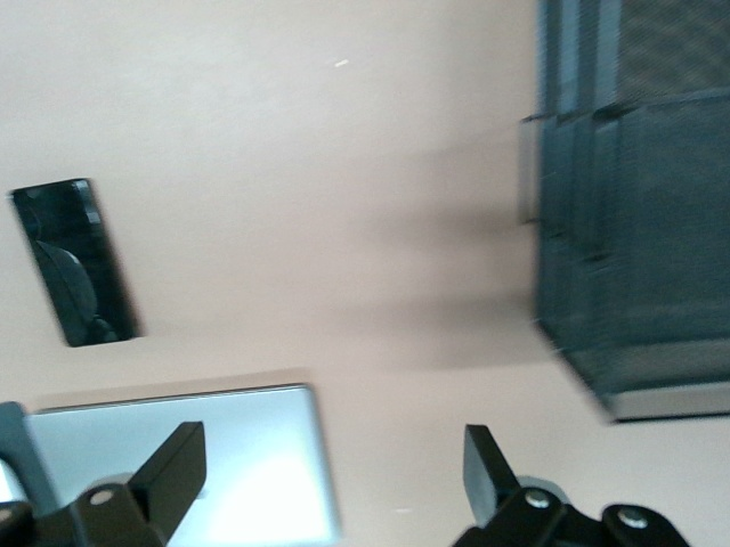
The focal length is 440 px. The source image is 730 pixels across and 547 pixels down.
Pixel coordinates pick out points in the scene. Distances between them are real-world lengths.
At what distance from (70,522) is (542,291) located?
14.90 inches

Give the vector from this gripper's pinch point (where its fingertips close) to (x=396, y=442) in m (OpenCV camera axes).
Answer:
(0.041, 0.121, 0.311)

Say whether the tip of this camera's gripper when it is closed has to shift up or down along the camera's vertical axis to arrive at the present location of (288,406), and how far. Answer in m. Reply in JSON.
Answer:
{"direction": "down", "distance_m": 0.076}

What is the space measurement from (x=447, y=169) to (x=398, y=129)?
5.5 centimetres

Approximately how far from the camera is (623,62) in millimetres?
358

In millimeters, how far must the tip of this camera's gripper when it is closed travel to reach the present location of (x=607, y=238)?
205

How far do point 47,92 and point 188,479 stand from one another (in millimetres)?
392

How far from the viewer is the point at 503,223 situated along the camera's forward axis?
1.321 ft

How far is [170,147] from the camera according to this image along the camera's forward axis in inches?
15.23

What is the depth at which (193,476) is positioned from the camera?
141 millimetres

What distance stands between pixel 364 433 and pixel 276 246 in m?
0.221

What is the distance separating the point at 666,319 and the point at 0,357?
2.187 ft

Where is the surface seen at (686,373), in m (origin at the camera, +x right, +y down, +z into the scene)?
(0.228, 0.070, 0.313)

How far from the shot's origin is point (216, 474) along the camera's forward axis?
48.5 centimetres

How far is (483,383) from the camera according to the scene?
0.452m

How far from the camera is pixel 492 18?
0.353 m

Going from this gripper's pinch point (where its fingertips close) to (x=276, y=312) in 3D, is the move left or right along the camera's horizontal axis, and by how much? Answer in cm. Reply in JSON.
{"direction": "left", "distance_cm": 7.9}

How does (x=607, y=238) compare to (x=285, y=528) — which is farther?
(x=285, y=528)

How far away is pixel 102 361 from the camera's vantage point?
451 millimetres

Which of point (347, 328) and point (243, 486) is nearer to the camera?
point (347, 328)

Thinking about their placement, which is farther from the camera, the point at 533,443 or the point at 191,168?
the point at 533,443

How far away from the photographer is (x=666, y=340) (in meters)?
0.385

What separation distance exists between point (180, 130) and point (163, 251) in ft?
0.370

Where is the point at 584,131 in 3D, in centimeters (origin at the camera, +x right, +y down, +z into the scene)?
(13.6, -9.0, 27.4)

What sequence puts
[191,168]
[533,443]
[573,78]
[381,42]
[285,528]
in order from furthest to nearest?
[285,528]
[533,443]
[191,168]
[381,42]
[573,78]

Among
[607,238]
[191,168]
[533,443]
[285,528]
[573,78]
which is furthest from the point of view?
[285,528]

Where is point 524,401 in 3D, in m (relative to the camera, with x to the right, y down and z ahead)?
(0.162, 0.132, 0.458)
